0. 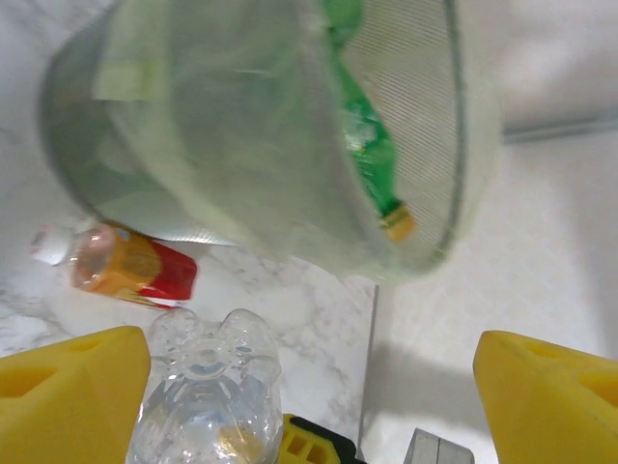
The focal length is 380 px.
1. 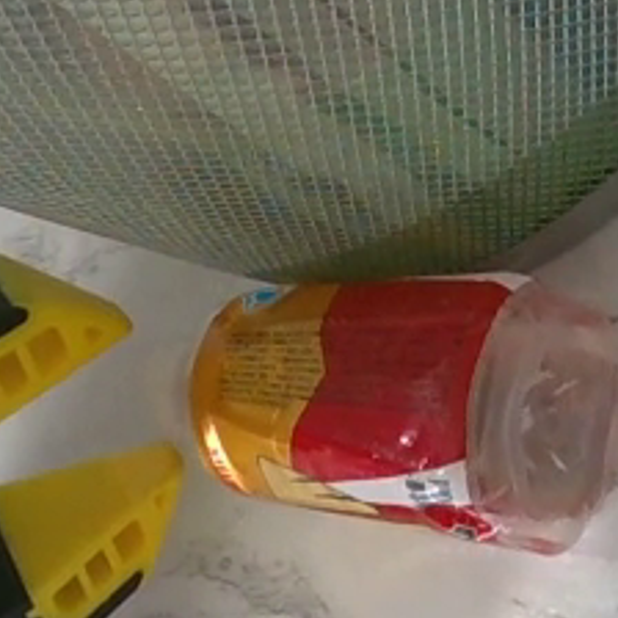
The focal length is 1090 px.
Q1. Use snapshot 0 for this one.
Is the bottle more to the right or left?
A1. left

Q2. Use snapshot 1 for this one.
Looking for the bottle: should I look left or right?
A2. right

